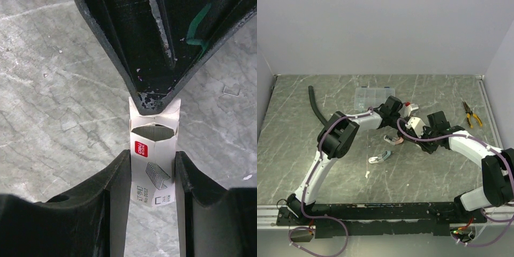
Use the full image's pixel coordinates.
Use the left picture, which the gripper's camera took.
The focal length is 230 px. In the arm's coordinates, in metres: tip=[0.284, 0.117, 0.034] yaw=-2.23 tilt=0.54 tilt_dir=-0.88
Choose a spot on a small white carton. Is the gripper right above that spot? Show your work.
Small white carton: pixel (153, 166)
Spot straight below the gripper: (154, 156)
Offset right in the picture: about -0.002 m
Offset up in the picture: about 0.003 m
Picture right, in the arm's axes = (cos(yaw), sin(yaw)) = (cos(-2.23), sin(-2.23)) = (-0.612, -0.790)
Picture up, in the arm's axes = (-sin(yaw), cos(yaw)) = (0.790, -0.612)
Move = offset right * picture right + offset up * picture up = -0.002 * (-0.612, -0.790) + 0.003 * (0.790, -0.612) = (0.004, 0.000) m
Goal = tip + move = (0.284, 0.117) + (0.004, 0.000) = (0.288, 0.117) m
Distance to move = sqrt(0.004^2 + 0.000^2) = 0.004 m
Lined up (within 0.02 m)? 0.004 < 0.02, so yes
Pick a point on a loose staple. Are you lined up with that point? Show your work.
Loose staple: pixel (231, 91)
Spot straight below the gripper: (154, 156)
Offset right in the picture: about 0.060 m
Offset up in the picture: about 0.035 m
Picture right, in the arm's axes = (cos(yaw), sin(yaw)) = (cos(-2.23), sin(-2.23)) = (-0.612, -0.790)
Picture up, in the arm's axes = (-sin(yaw), cos(yaw)) = (0.790, -0.612)
Move = offset right * picture right + offset up * picture up = 0.060 * (-0.612, -0.790) + 0.035 * (0.790, -0.612) = (-0.009, -0.069) m
Goal = tip + move = (0.284, 0.117) + (-0.009, -0.069) = (0.275, 0.048) m
Distance to move = sqrt((-0.009)^2 + (-0.069)^2) = 0.070 m
Lined up (within 0.02 m)? 0.070 >= 0.02, so no
